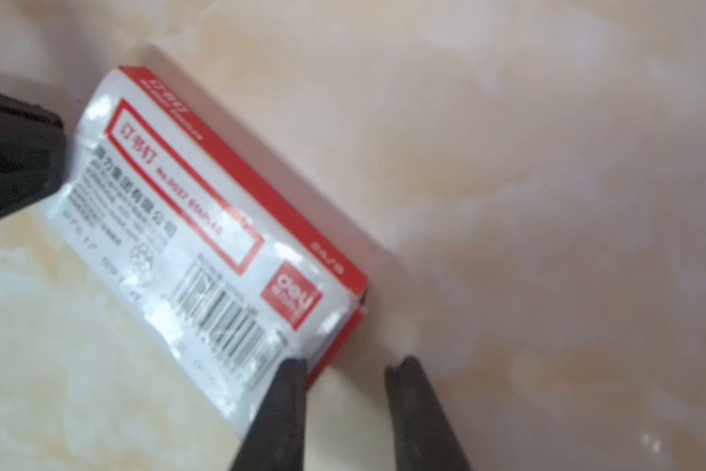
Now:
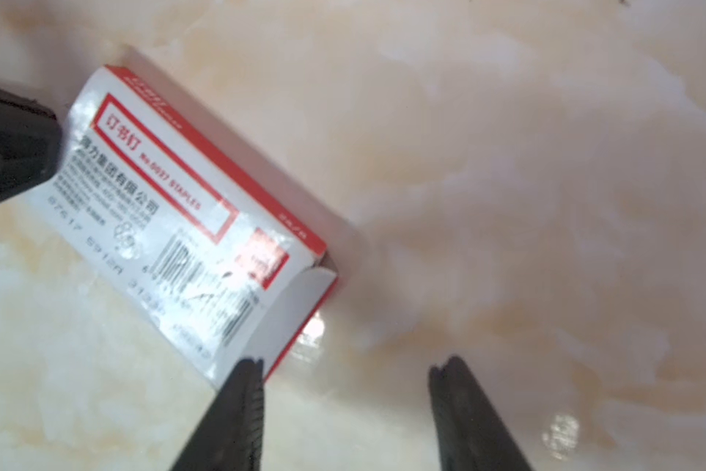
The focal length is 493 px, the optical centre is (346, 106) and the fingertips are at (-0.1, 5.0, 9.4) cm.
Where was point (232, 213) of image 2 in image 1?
[257, 241]
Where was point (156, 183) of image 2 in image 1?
[174, 201]
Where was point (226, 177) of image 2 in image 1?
[249, 198]
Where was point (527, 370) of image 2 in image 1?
[609, 431]
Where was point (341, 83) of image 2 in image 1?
[376, 75]
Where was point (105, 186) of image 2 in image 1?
[121, 202]
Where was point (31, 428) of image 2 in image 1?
[55, 440]
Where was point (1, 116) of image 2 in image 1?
out of view
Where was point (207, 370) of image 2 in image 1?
[224, 408]
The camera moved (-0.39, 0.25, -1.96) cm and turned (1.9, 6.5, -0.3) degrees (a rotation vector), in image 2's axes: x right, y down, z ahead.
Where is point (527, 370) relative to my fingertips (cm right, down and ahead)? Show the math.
Same point in image 1: (609, 431)
Lens distortion: small
With the camera's turn undone = (609, 431) rotated by (-1.9, -6.5, 0.3) degrees = (544, 438)
Parallax in y = 438 - 370 = 68 px
Pixels from centre = 438 - 106 = 332 px
Depth = (focal length * move down - pixels from centre * move ahead) / parallax = (493 * 0.25 - 332 * (-1.96)) / 68 = (123.25 - (-650.72)) / 68 = 773.97 / 68 = 11.4 cm
Right of the camera ≈ 4.2 cm
Down from the camera ≈ 5.7 cm
Offset = (right, down, depth) - fingertips = (4.2, 5.7, 11.4) - (-0.1, 5.0, 9.4) = (4.3, 0.7, 2.0) cm
Between the fingers? maybe
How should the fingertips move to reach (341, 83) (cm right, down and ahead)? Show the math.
Same point in image 1: (376, 75)
Lens distortion: small
With the camera's turn undone = (376, 75) rotated by (-1.9, -6.5, 0.3) degrees = (320, 91)
Parallax in x = 320 - 341 = -21 px
Pixels from centre = 320 - 346 = -26 px
Depth = (focal length * move right - pixels from centre * move ahead) / parallax = (493 * (-0.39) - (-26) * (-1.96)) / (-21) = (-192.27 - 50.96) / (-21) = -243.23 / (-21) = 11.6 cm
Right of the camera = (x - centre x) * depth / focal length = (341 - 346) * 11.6 / 493 = -0.1 cm
Down from the camera = (y - centre y) * depth / focal length = (83 - 106) * 11.6 / 493 = -0.5 cm
Offset = (right, down, depth) - fingertips = (-0.1, -0.5, 11.6) - (-0.1, 5.0, 9.4) = (0.0, -5.5, 2.2) cm
Between the fingers? no
